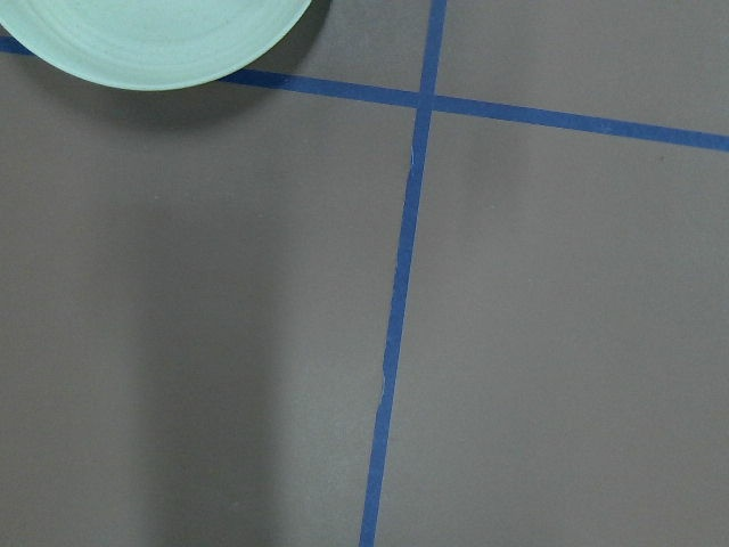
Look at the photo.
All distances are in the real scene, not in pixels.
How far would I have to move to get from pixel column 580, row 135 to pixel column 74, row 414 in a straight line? approximately 398 millimeters
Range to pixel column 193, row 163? approximately 352 millimeters
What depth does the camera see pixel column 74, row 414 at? approximately 359 millimeters
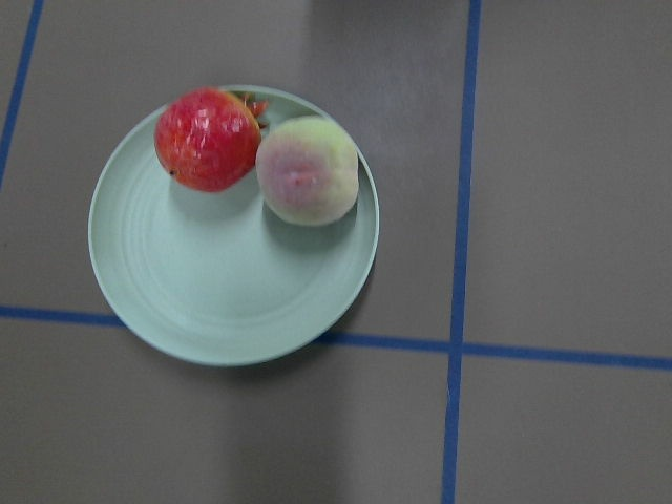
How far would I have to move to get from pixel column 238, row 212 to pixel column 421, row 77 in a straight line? approximately 199 millimeters
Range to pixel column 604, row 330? approximately 389 millimeters
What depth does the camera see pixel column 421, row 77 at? approximately 426 millimeters
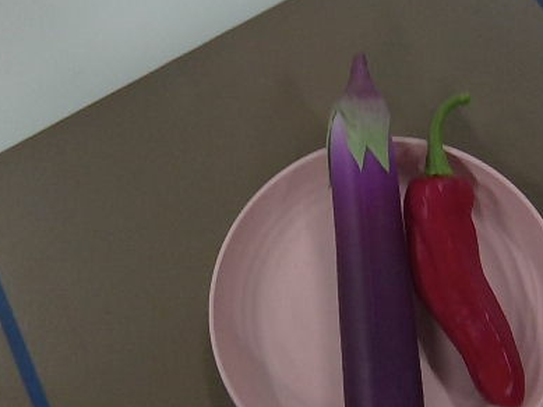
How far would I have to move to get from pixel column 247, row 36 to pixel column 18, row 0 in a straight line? approximately 175 millimeters
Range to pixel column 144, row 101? approximately 439 millimeters
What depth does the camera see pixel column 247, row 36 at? approximately 434 millimeters
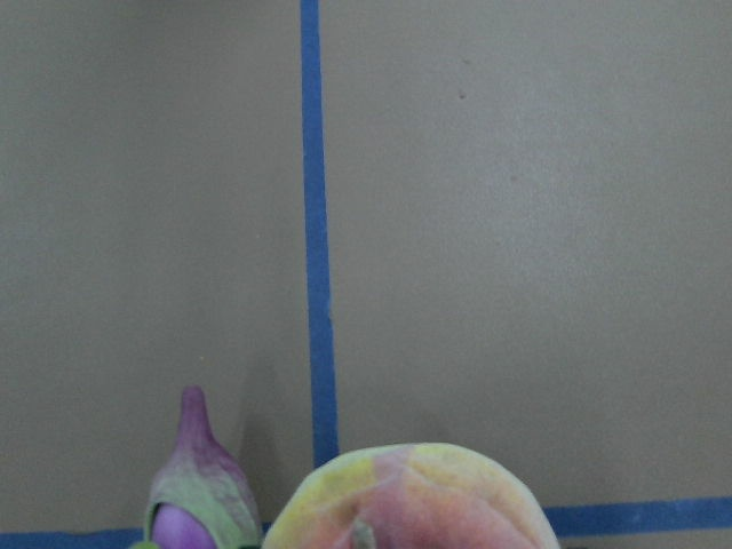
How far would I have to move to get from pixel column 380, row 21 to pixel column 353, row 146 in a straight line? approximately 81 millimeters
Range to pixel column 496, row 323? approximately 217 millimeters
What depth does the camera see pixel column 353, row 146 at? approximately 256 millimeters
